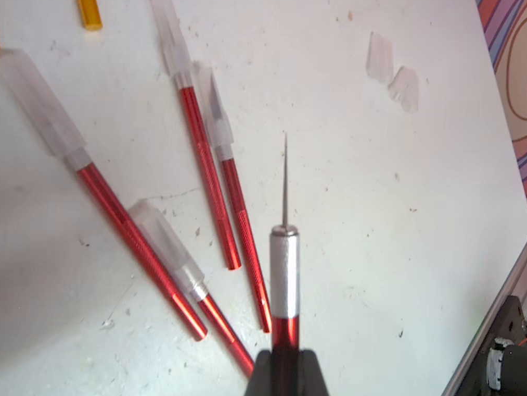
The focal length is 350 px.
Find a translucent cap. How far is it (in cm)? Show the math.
Location: (177, 261)
Endpoints: (137, 202), (203, 298)
Apparent size = √((203 − 137)² + (298 − 202)²) = 116 px
Actual size ≈ 5.4 cm
Depth = focal length × actual size / apparent size = 350 × 5.4 / 116 = 16.3 cm
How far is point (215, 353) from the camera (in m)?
0.179
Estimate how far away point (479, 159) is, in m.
0.428
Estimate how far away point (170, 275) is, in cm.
16.5
